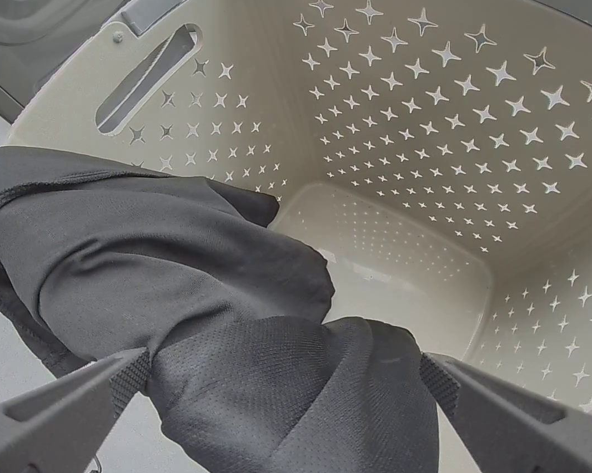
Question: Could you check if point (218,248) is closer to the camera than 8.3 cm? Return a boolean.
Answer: False

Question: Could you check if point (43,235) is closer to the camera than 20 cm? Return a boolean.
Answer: True

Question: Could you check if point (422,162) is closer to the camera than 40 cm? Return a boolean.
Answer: True

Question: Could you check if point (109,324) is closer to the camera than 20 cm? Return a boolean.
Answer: True

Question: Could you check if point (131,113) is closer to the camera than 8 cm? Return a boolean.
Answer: False

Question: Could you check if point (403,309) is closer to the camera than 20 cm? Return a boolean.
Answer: False

